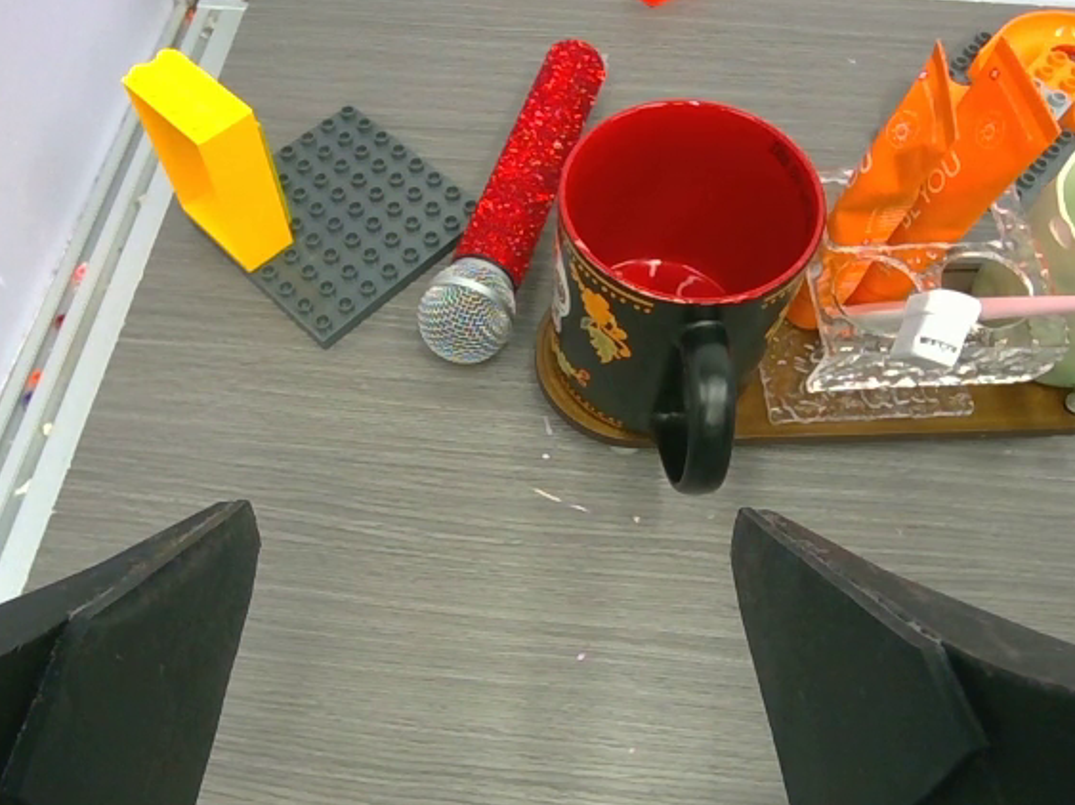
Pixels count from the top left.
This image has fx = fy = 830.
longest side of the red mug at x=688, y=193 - 0.14m
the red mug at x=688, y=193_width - 0.09m
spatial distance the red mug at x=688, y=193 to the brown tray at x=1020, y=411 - 0.20m
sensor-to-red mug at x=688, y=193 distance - 0.38m
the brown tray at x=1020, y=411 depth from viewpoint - 0.40m
